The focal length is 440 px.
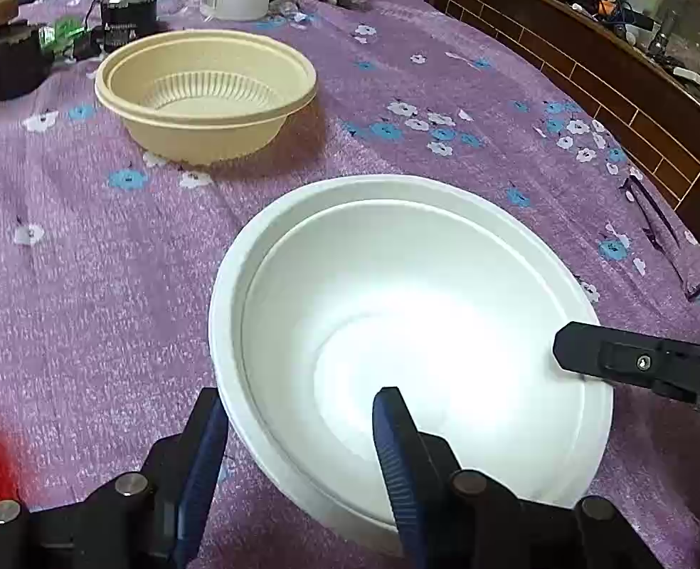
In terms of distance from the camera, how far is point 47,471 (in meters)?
0.125

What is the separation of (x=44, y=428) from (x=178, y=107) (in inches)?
9.61

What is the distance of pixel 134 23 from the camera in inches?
12.85

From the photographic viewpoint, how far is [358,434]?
0.166m

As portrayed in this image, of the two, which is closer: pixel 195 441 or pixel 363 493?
pixel 195 441

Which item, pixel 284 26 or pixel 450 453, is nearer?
pixel 450 453

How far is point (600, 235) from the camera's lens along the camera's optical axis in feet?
1.014

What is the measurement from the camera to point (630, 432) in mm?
199

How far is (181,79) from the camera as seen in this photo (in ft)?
0.959

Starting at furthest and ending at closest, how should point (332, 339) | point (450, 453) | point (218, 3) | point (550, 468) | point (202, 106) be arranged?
point (218, 3), point (202, 106), point (332, 339), point (550, 468), point (450, 453)

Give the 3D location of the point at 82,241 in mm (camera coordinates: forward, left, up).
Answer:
(197, 139, 23)

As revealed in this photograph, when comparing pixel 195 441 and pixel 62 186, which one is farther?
pixel 62 186

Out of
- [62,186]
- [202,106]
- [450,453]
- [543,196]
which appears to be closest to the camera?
[450,453]

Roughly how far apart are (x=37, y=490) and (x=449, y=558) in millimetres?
147

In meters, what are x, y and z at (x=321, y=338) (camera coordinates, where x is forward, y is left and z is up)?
(0.183, 0.012, -0.023)

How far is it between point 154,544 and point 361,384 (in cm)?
12.3

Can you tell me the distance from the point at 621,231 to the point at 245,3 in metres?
0.460

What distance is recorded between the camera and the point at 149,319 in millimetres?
181

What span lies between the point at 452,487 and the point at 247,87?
1.040 ft

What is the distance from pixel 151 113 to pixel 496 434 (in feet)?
0.746

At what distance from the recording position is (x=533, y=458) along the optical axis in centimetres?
14.7

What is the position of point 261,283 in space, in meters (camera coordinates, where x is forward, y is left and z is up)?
(0.153, 0.031, 0.001)

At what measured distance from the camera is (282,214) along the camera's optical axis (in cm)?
16.0
